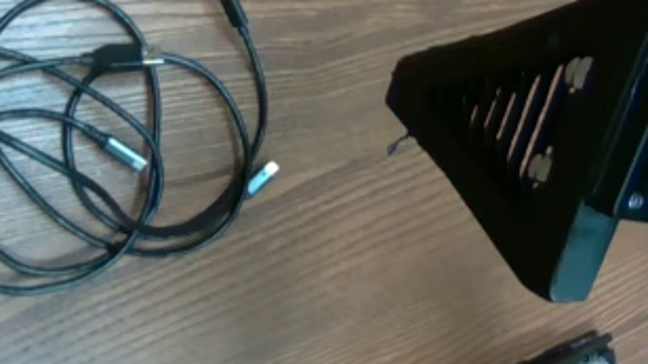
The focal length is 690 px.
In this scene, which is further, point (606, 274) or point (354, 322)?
point (606, 274)

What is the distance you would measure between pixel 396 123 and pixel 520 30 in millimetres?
370

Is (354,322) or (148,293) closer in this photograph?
(148,293)

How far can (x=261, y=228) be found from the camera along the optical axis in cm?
47.3

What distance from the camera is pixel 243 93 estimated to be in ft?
1.520

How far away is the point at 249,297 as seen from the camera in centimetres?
46.9

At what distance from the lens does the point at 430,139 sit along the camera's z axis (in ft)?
0.608

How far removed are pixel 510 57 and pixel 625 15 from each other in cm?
3.0

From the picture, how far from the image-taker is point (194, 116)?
44.4cm

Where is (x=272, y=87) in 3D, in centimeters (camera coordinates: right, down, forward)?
(-3.7, -6.6, 47.6)

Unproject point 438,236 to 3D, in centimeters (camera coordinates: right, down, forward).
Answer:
(8.8, 4.3, 55.9)

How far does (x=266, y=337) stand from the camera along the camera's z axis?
0.477 meters

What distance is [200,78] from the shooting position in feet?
1.465

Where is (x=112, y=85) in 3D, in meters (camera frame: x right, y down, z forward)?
(-0.132, -0.060, 0.413)

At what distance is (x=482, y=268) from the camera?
0.586m

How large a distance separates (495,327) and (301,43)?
0.953 ft

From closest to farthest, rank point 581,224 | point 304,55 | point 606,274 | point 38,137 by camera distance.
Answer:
point 581,224
point 38,137
point 304,55
point 606,274

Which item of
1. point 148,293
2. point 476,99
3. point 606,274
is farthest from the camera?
point 606,274

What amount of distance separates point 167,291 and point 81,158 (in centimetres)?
10.2

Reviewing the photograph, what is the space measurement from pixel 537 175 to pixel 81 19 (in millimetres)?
329

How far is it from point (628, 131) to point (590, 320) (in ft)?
1.859

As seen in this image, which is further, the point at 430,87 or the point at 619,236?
the point at 619,236

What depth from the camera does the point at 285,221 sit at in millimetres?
483
